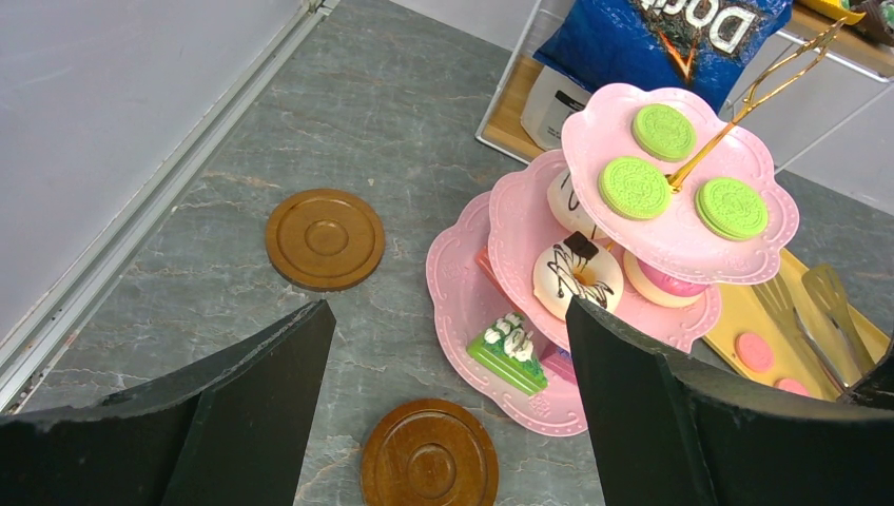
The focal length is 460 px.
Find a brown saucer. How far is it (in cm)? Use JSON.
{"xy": [429, 453], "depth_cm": 36.2}
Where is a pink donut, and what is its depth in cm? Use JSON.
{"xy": [665, 290], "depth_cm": 34.9}
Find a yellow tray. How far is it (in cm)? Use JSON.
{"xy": [743, 316], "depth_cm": 53.1}
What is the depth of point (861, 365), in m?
0.54
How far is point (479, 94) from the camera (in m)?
0.61
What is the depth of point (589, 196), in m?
0.27
